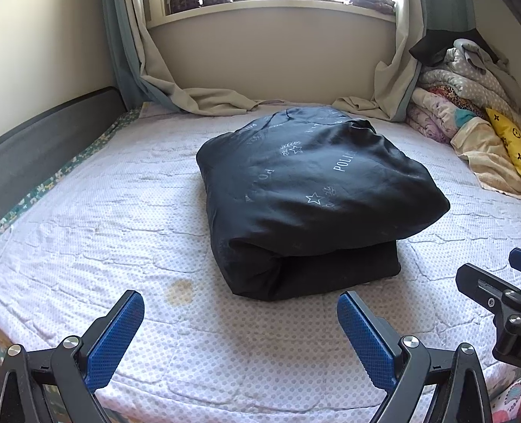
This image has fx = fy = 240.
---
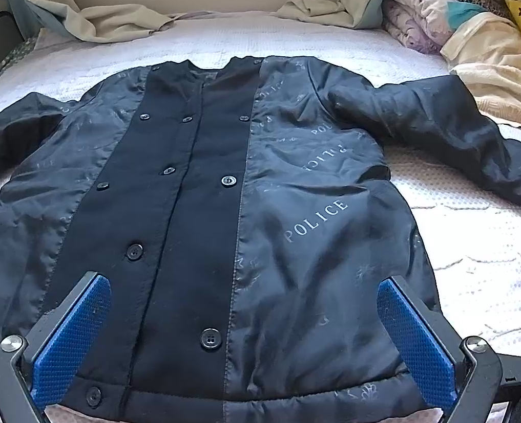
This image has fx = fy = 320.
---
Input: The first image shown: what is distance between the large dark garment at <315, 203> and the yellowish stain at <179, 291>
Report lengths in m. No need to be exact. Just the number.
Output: 0.17
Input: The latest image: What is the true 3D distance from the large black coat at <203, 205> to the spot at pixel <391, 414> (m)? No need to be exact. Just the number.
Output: 0.22
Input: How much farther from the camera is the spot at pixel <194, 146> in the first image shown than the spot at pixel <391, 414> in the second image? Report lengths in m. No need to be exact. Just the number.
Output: 0.46
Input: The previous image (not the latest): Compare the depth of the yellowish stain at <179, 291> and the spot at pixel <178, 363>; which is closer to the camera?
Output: spot at pixel <178, 363>
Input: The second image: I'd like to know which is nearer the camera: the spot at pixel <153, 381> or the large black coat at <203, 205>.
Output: spot at pixel <153, 381>
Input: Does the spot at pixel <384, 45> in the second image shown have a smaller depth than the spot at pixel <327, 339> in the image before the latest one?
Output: Nope.
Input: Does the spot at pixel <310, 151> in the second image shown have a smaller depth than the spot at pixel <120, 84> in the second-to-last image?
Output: Yep.
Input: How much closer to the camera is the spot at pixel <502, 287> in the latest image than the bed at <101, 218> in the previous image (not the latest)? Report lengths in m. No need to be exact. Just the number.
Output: 0.13
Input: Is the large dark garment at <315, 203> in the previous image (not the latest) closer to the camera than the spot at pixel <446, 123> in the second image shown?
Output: Yep.
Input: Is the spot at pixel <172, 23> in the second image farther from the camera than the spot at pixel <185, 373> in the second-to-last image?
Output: Yep.
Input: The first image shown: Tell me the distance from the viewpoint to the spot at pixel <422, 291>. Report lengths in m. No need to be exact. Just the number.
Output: 0.23
